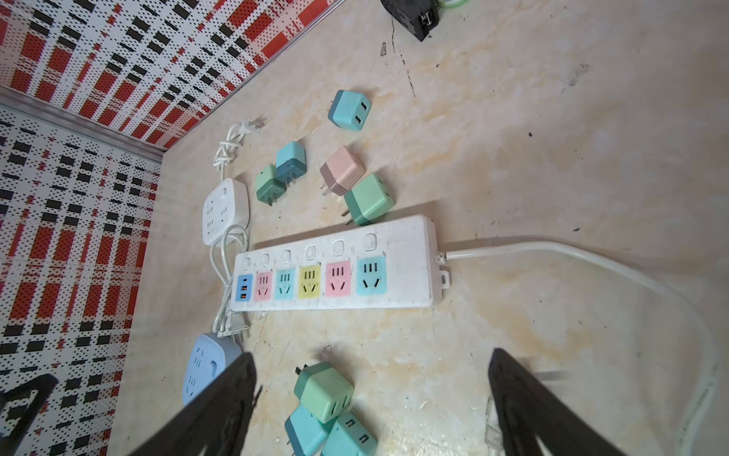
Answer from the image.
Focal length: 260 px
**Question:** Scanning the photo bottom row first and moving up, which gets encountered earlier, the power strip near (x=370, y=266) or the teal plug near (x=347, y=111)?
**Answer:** The power strip

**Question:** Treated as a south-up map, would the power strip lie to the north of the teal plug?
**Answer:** Yes

